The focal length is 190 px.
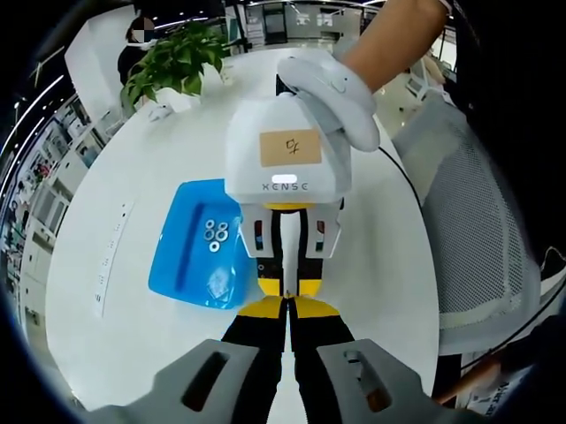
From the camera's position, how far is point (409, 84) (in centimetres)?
143.0

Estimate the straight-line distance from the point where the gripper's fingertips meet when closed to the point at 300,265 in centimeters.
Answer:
4.7

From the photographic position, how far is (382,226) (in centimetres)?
24.9

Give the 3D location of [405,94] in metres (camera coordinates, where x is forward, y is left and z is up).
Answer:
(1.990, -1.812, 1.820)

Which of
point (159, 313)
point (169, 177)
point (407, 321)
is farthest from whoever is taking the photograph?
point (169, 177)

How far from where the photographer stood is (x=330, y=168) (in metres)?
0.08

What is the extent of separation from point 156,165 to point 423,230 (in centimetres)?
57.6

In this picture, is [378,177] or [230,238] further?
[378,177]

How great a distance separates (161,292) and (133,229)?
20.4cm

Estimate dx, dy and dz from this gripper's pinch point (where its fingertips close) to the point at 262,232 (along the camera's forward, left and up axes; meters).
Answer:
(0.041, 0.024, 0.042)

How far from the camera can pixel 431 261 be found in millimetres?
210

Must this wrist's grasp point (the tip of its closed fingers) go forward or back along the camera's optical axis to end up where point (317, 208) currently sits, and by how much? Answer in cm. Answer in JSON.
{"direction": "forward", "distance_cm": 3.1}

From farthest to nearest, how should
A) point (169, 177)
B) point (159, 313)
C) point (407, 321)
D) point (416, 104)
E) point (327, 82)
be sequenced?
point (416, 104), point (169, 177), point (159, 313), point (407, 321), point (327, 82)

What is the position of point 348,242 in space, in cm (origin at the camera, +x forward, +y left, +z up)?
(24.2, -8.3, -4.0)

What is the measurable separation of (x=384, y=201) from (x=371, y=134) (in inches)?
9.03

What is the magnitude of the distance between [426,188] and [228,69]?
78.0 cm

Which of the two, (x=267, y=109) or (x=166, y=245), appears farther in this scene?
(x=166, y=245)

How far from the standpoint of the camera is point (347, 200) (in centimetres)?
27.7

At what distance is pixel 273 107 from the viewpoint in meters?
0.08

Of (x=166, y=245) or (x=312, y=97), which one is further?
(x=166, y=245)

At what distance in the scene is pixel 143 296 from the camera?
0.21m

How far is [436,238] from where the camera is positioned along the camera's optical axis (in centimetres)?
24.8

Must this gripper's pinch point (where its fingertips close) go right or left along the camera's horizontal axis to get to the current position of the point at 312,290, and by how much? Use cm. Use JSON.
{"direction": "right", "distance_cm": 2.1}

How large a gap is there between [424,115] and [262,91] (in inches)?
19.62

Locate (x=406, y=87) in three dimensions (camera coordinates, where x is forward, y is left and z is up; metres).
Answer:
(1.487, -1.405, 1.473)

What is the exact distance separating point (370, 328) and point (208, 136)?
49.9 cm

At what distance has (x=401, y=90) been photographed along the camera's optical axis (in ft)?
6.83
